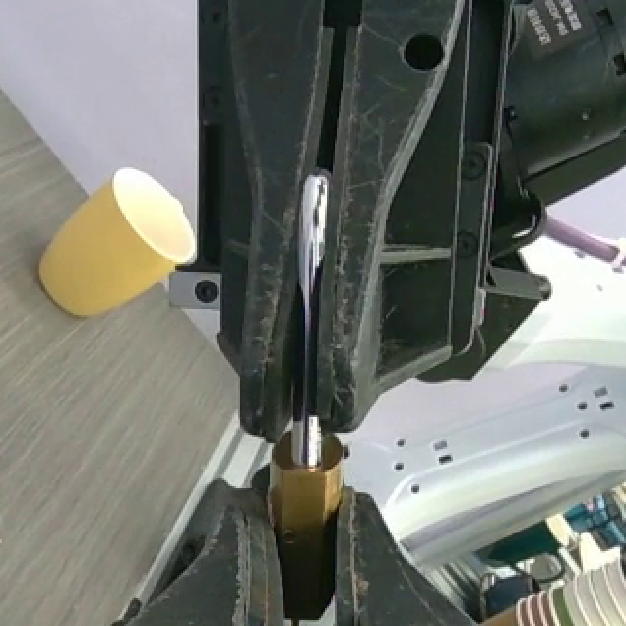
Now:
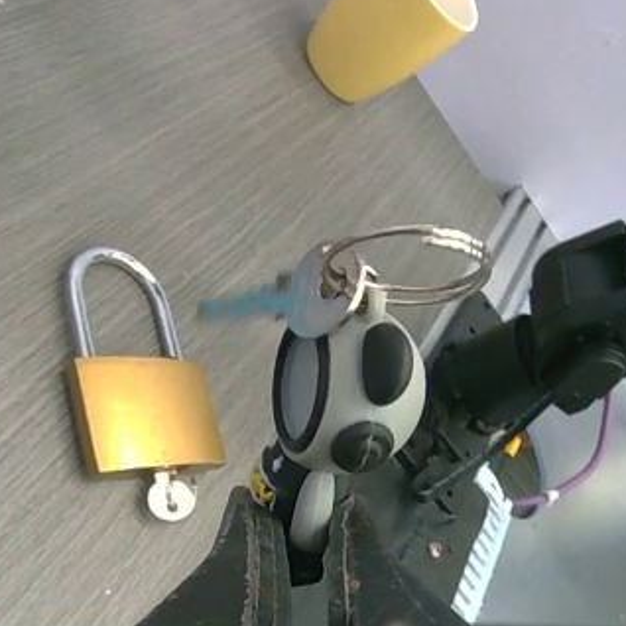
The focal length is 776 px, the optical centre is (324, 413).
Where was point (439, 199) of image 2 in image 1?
[180, 393]
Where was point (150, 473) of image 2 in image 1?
out of view
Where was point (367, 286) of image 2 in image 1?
moved
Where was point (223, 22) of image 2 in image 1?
out of view
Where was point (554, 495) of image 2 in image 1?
out of view
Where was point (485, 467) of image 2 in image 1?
out of view
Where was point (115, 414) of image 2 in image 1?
out of view
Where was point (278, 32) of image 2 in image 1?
[9, 260]
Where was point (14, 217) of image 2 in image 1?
out of view
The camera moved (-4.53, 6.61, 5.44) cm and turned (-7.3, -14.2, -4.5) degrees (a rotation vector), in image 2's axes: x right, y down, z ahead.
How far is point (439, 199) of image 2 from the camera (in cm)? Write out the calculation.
Match in image 1: (180, 393)
Lens distortion: small
Without the rotation = (180, 393) rotated by (7.3, 14.2, 4.5) degrees = (379, 290)
Parallax in y = 290 - 199 = 91 px
Pixels from centre = 290 - 413 = -123 px
Depth = (focal length · move down - pixels from centre · move ahead) / parallax = (776 · 6.61 - (-123) · 5.44) / 91 = (5129.36 - (-669.12)) / 91 = 5798.48 / 91 = 63.7 cm
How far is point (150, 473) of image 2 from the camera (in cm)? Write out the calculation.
Match in image 1: out of view, so can't triangulate
Depth by eye ≈ 33.4 cm
